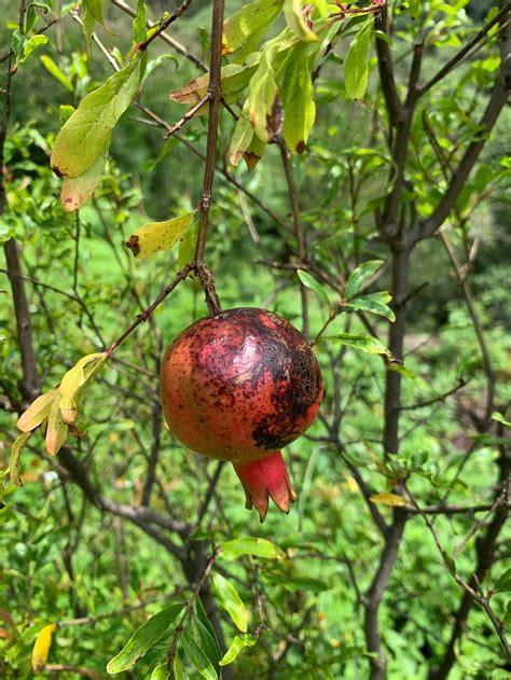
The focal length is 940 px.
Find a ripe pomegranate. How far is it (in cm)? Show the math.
Location: (243, 396)
Opposite edges: (221, 314), (262, 521)
Size in the image = √((262 − 221)² + (521 − 314)²) = 211 px
Physical size ≈ 9.3 cm
Distance from the camera = focal length × physical size ÷ size in the image = 940 × 9.3 ÷ 211 = 41.4 cm
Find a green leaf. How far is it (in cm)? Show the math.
Location: (94, 123)
Opposite edges: (57, 174), (139, 59)
Size in the image = √((139 − 57)² + (174 − 59)²) = 141 px
Physical size ≈ 5.8 cm
Distance from the camera = focal length × physical size ÷ size in the image = 940 × 5.8 ÷ 141 = 38.7 cm
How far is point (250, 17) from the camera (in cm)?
40.1
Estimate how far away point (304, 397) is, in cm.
42.5
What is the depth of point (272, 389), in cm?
40.9
